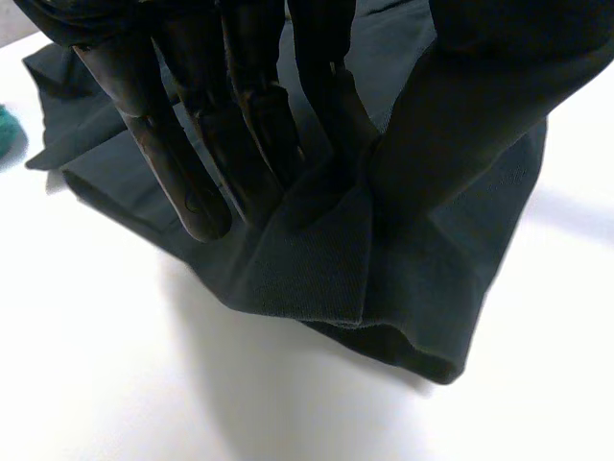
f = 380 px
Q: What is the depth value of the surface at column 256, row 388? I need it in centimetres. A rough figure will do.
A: Depth: 20 cm.
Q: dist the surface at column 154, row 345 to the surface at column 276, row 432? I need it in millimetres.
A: About 86 mm.
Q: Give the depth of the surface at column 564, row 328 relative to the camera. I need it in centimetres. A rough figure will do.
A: The surface at column 564, row 328 sits about 20 cm away.
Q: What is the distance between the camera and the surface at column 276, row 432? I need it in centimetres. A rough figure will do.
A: It's roughly 19 cm from the lens.
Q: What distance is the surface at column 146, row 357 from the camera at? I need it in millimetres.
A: The camera is 213 mm from the surface at column 146, row 357.
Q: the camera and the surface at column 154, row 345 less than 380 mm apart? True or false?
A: true
